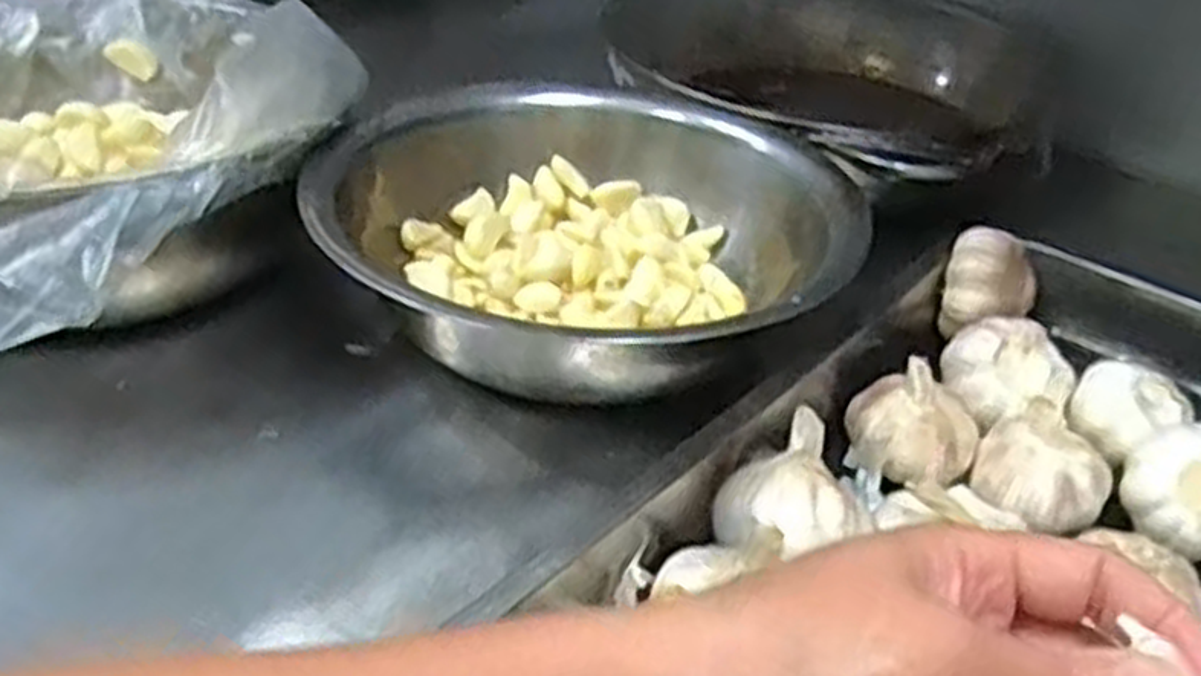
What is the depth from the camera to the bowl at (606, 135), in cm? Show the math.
Edge pixels: (295, 206), (871, 209)
Actual span parallel to the image plane ≈ 30.2 cm
Span in the image = √((871 - 295)² + (209 - 206)²) = 576 px
Focal length ≈ 1140 px
Distance = focal length × actual span / span in the image = 1140 × 30.2 / 576 = 59.8 cm
